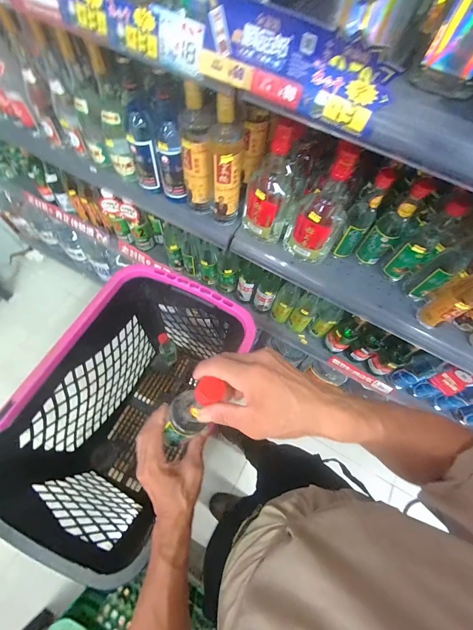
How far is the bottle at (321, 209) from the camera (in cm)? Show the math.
Edge pixels: (358, 148), (298, 258)
Physical size ≈ 25.3 cm
Apparent size = sqrt((358 - 298)^2 + (258 - 148)^2) = 125 px
Focal length ≈ 280 px
Depth = focal length * physical size / apparent size = 280 * 25.3 / 125 = 56.7 cm
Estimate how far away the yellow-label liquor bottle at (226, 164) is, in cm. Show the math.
Edge pixels: (225, 92), (225, 222)
Physical size ≈ 27.1 cm
Apparent size = 222 - 92 = 130 px
Depth = focal length * physical size / apparent size = 280 * 27.1 / 130 = 58.4 cm
